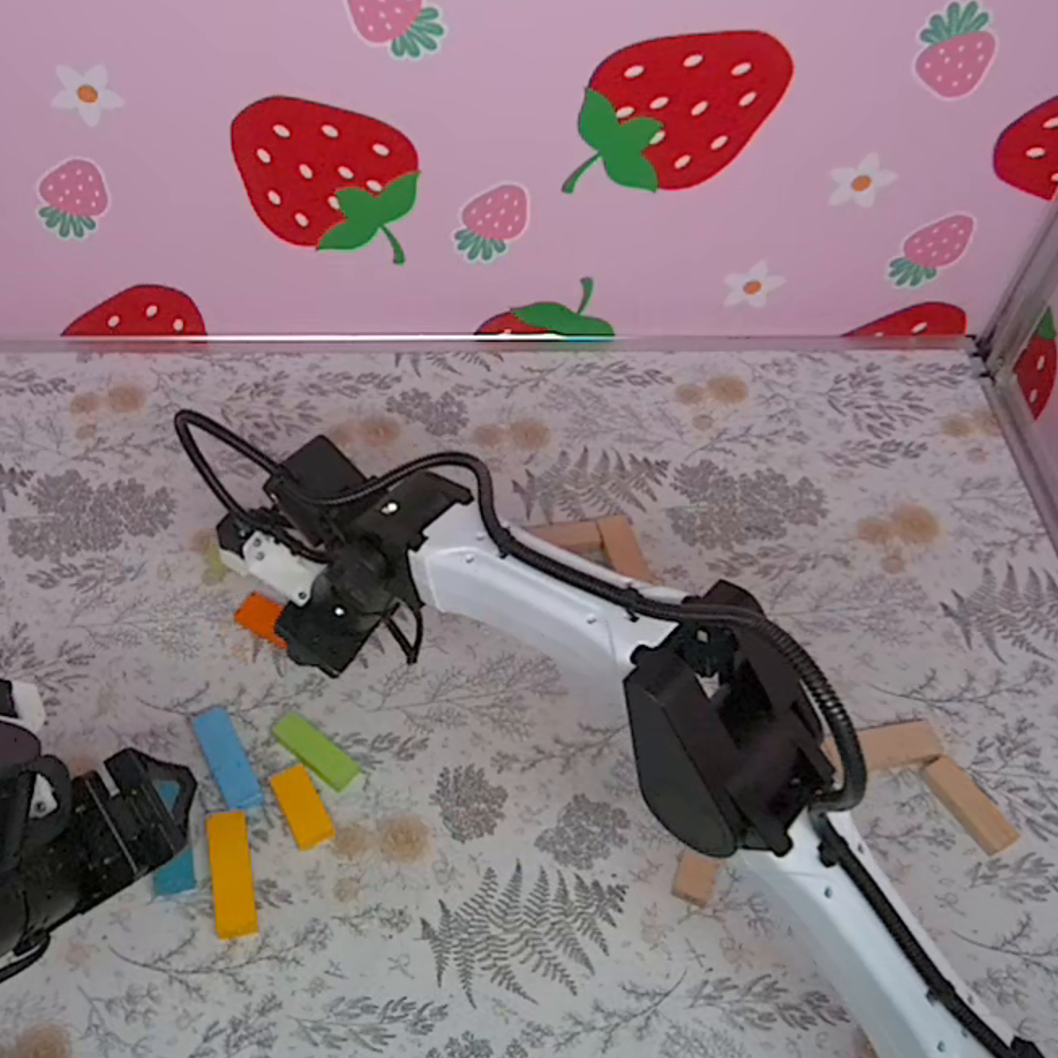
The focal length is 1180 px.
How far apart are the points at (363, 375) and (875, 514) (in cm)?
51.0
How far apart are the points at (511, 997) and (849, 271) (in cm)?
78.7
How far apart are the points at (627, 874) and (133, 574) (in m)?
0.487
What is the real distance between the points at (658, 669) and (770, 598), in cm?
46.2
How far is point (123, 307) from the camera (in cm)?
123.6
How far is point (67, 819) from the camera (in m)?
0.657
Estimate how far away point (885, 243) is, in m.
1.170
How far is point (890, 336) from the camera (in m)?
1.276
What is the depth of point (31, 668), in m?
0.998
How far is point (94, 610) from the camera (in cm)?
103.4
